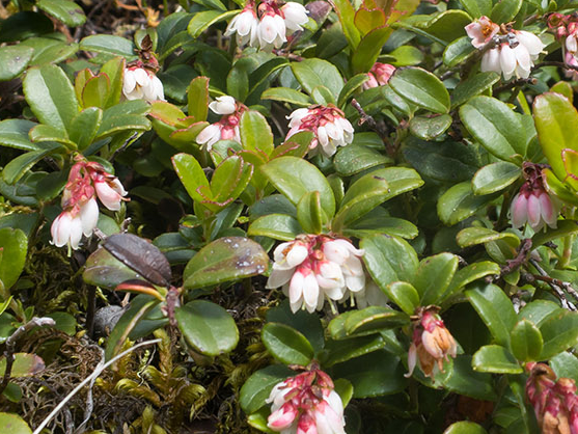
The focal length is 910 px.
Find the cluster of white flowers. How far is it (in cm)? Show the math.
Location: (318, 270)
Opposite edges: (269, 274), (364, 269)
Size in pixels = sqrt((364 - 269)^2 + (274 - 269)^2) = 95 px
Real size: about 1.9 cm
Depth = focal length * real size / size in pixels = 910 * 1.9 / 95 = 18.2 cm
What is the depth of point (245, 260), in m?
0.186
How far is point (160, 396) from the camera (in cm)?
21.5
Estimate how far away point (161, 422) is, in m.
0.216
